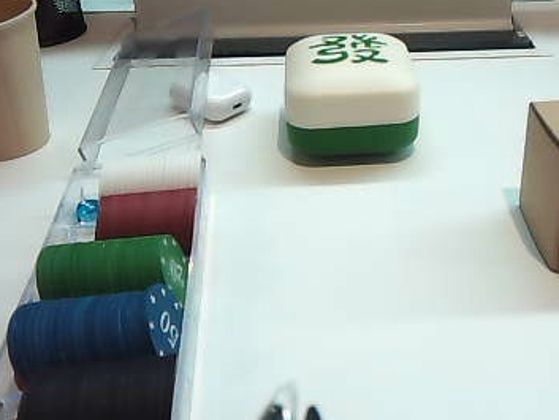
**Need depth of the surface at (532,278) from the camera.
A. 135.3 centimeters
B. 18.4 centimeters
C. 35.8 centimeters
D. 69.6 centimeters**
C

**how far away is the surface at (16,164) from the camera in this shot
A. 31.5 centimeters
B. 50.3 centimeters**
B

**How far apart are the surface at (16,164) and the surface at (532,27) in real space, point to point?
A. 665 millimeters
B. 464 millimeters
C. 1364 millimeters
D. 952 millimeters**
B

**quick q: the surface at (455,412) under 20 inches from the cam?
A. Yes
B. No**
A

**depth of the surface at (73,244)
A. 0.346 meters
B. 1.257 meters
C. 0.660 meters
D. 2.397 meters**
A

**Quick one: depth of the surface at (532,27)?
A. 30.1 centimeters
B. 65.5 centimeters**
B

